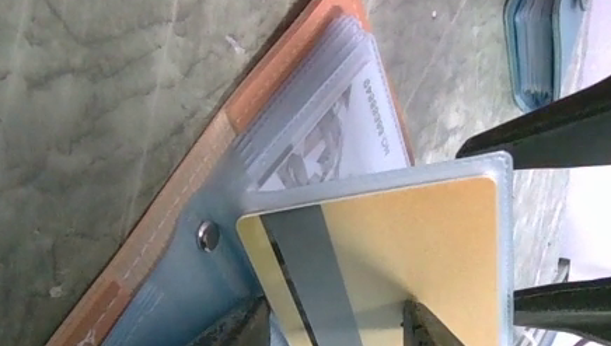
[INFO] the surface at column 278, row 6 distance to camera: 15.0 centimeters
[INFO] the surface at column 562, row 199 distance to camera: 55.5 centimeters
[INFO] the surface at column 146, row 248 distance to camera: 12.2 centimeters
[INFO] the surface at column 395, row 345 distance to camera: 14.8 centimeters
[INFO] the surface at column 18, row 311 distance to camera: 10.0 centimeters
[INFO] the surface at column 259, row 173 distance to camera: 14.2 centimeters
